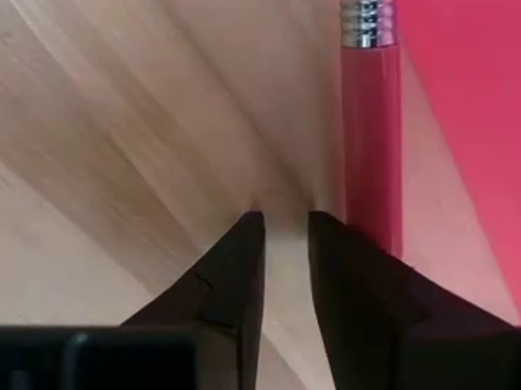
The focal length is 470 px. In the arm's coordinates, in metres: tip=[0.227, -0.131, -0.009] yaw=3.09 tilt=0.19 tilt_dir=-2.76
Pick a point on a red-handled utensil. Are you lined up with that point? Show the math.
Red-handled utensil: pixel (372, 135)
Where the gripper would land: (290, 228)
Offset right in the image ~ 0.015 m
Offset up in the image ~ 0.025 m
Image right, in the arm's axes = (cos(yaw), sin(yaw)) = (cos(3.09), sin(3.09)) = (-0.999, 0.052)
Image up, in the arm's axes = (-sin(yaw), cos(yaw)) = (-0.052, -0.999)
Move = offset right * image right + offset up * image up = 0.015 * (-0.999, 0.052) + 0.025 * (-0.052, -0.999) = (-0.016, -0.024) m
New position = tip + move = (0.227, -0.131) + (-0.016, -0.024) = (0.211, -0.155) m
Distance to move = sqrt((-0.016)**2 + (-0.024)**2) = 0.029 m
Lined up (within 0.02 m)? 0.029 >= 0.02, so no
